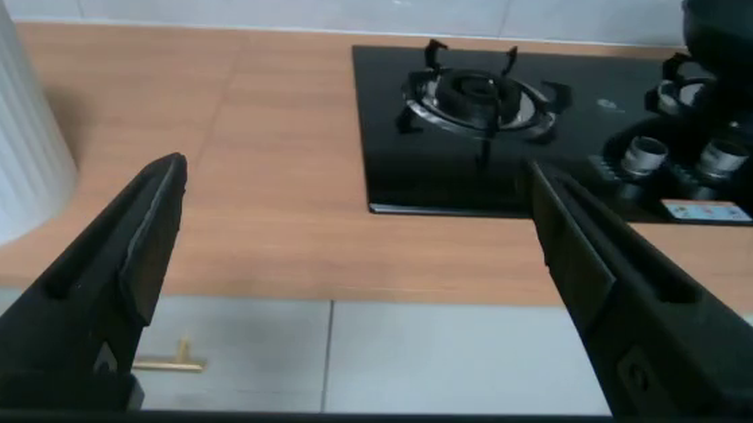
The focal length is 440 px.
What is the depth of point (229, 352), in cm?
47.4
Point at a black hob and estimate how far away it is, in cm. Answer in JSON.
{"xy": [468, 112], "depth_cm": 60.1}
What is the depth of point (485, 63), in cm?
73.3
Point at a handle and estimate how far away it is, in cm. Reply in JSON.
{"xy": [181, 364], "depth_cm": 47.6}
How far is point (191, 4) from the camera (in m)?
0.807
